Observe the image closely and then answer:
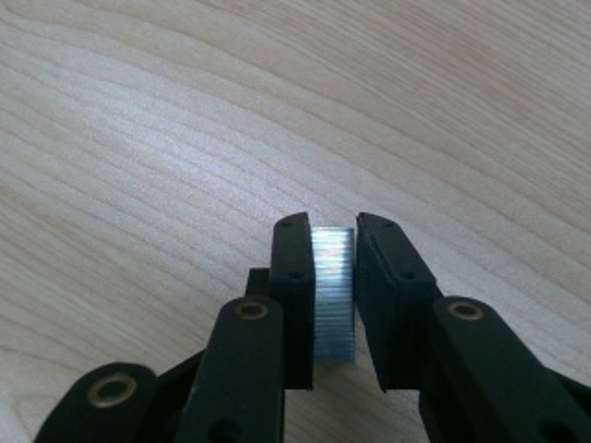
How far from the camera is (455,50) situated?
128mm

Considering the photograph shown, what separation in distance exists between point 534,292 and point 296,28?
109mm

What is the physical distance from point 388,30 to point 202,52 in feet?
0.201

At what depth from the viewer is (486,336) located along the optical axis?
61 mm

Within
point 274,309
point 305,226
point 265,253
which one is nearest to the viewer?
point 274,309

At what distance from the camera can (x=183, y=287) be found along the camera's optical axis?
114 millimetres

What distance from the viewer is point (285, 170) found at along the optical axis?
0.121m

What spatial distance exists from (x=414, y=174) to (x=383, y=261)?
5.1 cm

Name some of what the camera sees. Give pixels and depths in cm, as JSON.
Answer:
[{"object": "wooden table", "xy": [137, 139], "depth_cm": 12.4}]

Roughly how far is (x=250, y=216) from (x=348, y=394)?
0.056m

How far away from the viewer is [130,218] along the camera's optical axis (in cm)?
11.8

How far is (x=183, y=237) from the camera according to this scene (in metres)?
0.117

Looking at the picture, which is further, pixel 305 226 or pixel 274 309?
pixel 305 226

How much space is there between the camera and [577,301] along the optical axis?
111mm

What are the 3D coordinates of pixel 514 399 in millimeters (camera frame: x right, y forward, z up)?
(27, 49, -22)

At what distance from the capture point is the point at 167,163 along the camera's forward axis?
4.81 inches

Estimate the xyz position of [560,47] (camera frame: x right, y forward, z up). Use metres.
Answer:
(0.086, 0.128, 0.056)

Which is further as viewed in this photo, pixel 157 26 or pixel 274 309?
pixel 157 26
